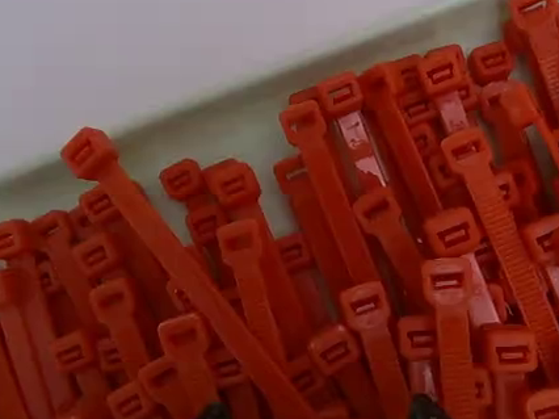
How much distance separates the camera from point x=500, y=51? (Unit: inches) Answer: Around 4.6 in.
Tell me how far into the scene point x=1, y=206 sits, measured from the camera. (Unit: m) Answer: Approximately 0.132 m.
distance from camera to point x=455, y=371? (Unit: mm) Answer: Its depth is about 93 mm.
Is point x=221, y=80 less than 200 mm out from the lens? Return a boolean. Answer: True
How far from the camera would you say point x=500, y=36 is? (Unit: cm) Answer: Its depth is about 11.9 cm.
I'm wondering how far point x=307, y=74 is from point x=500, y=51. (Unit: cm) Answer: ~4.5 cm
